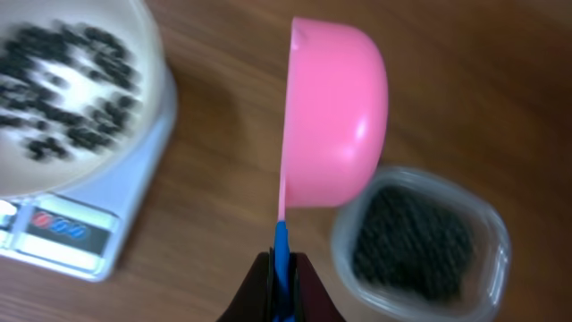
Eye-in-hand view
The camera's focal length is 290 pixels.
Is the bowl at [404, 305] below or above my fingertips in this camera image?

Below.

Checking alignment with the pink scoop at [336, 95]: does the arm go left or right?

Right.

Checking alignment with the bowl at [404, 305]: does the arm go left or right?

Right.

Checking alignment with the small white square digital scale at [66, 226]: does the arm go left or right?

Left.

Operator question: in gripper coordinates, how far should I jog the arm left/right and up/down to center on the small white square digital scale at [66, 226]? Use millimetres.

Left by 183 mm and down by 80 mm.

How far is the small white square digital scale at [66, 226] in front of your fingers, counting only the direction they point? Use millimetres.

About 124 mm.

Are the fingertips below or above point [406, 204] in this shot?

Below.

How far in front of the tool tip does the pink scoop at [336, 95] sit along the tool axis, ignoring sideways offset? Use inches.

About 0.7 in.

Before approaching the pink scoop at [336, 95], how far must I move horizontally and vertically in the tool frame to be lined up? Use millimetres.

Right by 16 mm and up by 53 mm.

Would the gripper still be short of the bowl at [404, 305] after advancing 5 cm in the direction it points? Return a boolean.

True

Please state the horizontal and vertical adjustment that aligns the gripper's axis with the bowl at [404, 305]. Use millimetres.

Right by 107 mm and down by 151 mm.

